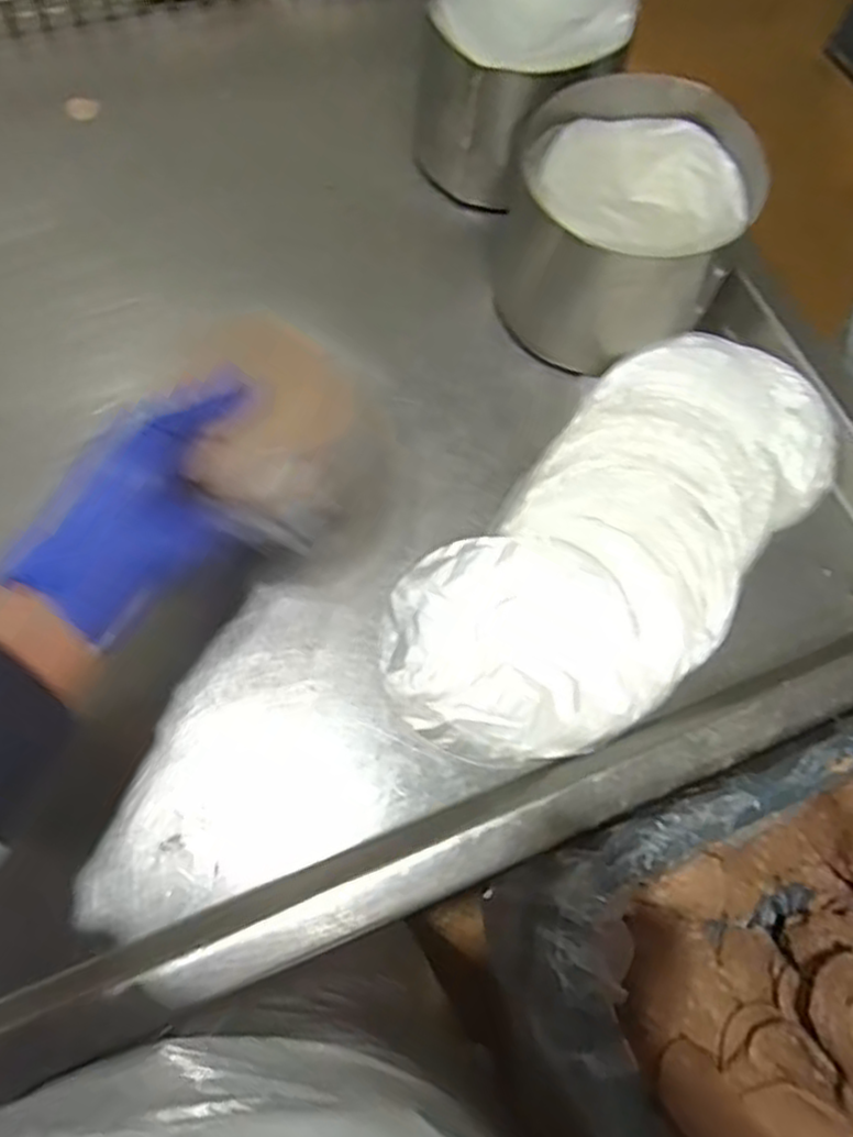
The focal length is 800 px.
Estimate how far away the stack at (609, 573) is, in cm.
46.0
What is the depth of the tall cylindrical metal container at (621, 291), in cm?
50.9
